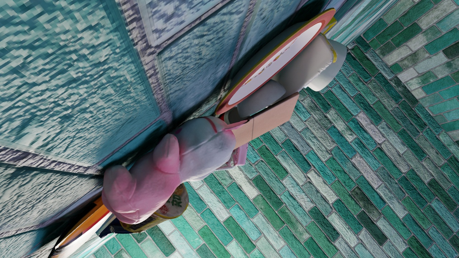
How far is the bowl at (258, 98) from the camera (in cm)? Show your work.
Opposite edges: (239, 116), (281, 84)
Physical size ≈ 10.4 cm
Size in the image = √((281 − 239)² + (116 − 84)²) = 53 px
Focal length ≈ 330 px
Distance from the camera = focal length × physical size / size in the image = 330 × 10.4 / 53 = 64.8 cm
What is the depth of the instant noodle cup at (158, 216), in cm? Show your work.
Opposite edges: (124, 229), (187, 190)
Physical size ≈ 13.3 cm
Size in the image = √((187 − 124)² + (229 − 190)²) = 74 px
Distance from the camera = focal length × physical size / size in the image = 330 × 13.3 / 74 = 59.3 cm
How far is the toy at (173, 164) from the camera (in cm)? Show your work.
Opposite edges: (109, 210), (247, 120)
Physical size ≈ 23.4 cm
Size in the image = √((247 − 109)² + (210 − 120)²) = 165 px
Distance from the camera = focal length × physical size / size in the image = 330 × 23.4 / 165 = 46.8 cm
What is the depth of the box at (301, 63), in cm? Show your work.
Opposite edges: (274, 102), (335, 50)
Physical size ≈ 16.0 cm
Size in the image = √((335 − 274)² + (102 − 50)²) = 80 px
Distance from the camera = focal length × physical size / size in the image = 330 × 16.0 / 80 = 66.0 cm
